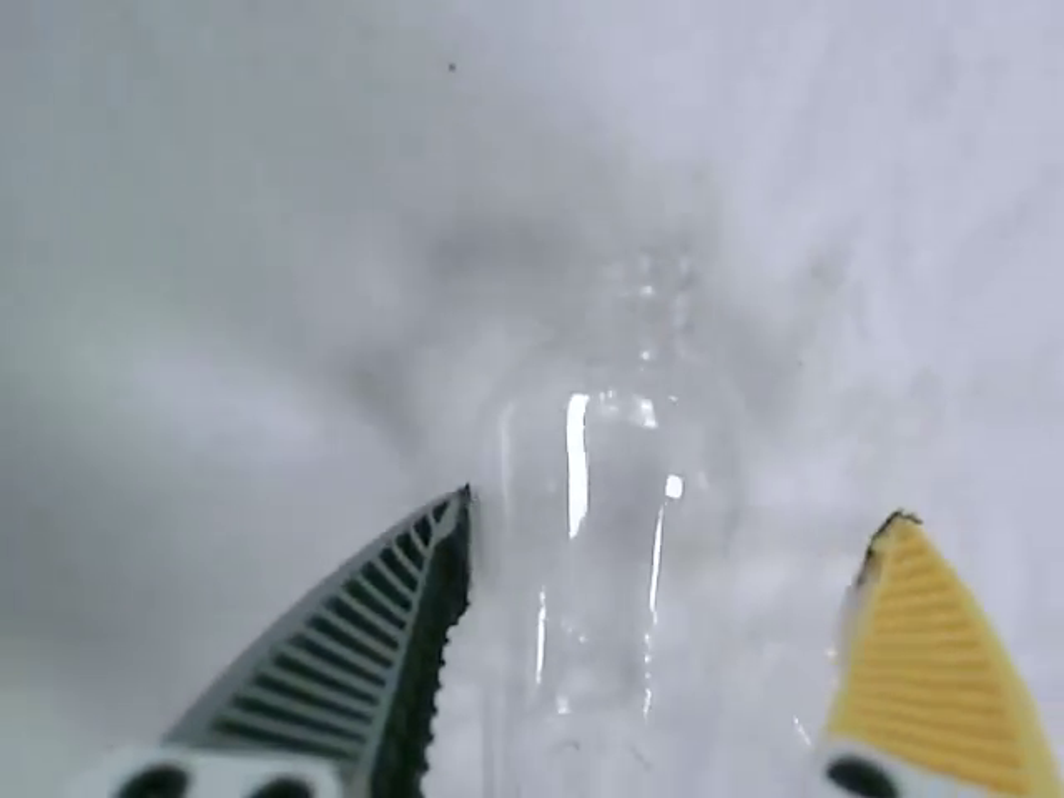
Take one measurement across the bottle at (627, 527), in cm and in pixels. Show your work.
True size ≈ 4.9 cm
Endpoints: (483, 521), (730, 532)
Size in pixels = √((730 - 483)² + (532 - 521)²) = 247 px
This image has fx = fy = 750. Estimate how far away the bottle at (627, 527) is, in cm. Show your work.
Distance from the camera = focal length · true size / size in pixels = 750 · 4.9 / 247 = 14.9 cm
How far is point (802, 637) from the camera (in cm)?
15.8
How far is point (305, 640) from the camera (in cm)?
9.1
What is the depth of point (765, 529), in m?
0.15
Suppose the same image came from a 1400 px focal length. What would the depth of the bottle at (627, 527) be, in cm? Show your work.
Distance from the camera = focal length · true size / size in pixels = 1400 · 4.9 / 247 = 27.8 cm
